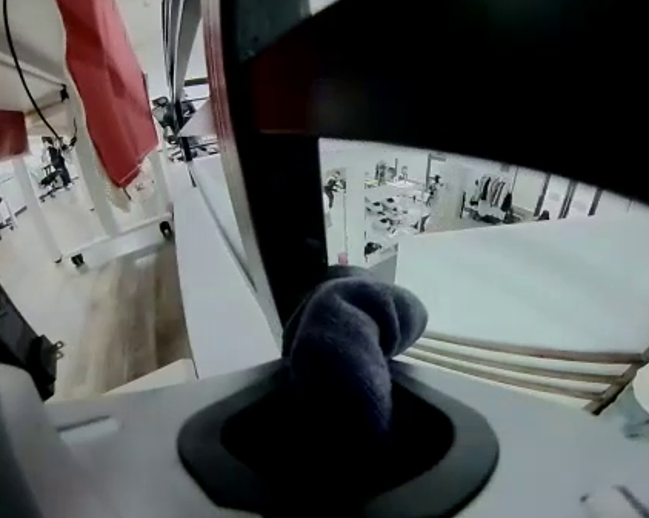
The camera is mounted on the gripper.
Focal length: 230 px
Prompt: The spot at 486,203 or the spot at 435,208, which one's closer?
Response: The spot at 486,203.

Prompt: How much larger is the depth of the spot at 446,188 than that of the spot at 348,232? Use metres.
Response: 2.61 meters.

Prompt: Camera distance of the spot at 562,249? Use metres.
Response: 0.97 meters.

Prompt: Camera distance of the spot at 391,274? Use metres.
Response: 4.79 meters.

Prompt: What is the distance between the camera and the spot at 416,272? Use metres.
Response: 2.10 meters.

